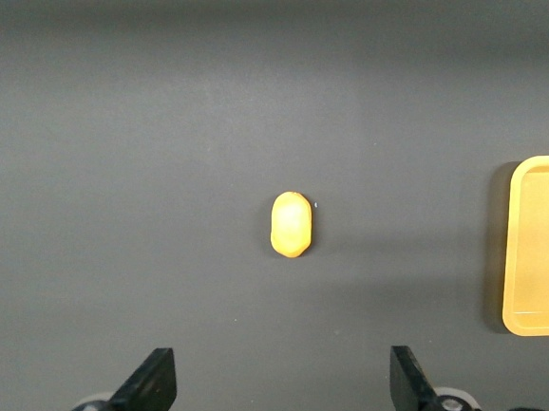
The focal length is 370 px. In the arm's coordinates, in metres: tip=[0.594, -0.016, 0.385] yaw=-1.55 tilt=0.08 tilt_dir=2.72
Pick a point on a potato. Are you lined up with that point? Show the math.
Potato: at (292, 225)
Going straight down, the gripper lands at: (307, 238)
Offset right in the image ≈ -0.021 m
Offset up in the image ≈ 0.019 m
Image right, in the arm's axes = (cos(yaw), sin(yaw)) = (cos(-1.55), sin(-1.55)) = (0.021, -1.000)
Image up, in the arm's axes = (-sin(yaw), cos(yaw)) = (1.000, 0.021)
Move = offset right * image right + offset up * image up = -0.021 * (0.021, -1.000) + 0.019 * (1.000, 0.021) = (0.019, 0.021) m
Target = tip + move = (0.594, -0.016) + (0.019, 0.021) = (0.613, 0.005) m
Length of the move = sqrt(0.019^2 + 0.021^2) = 0.028 m
Lined up (within 0.02 m)? 0.028 >= 0.02, so no
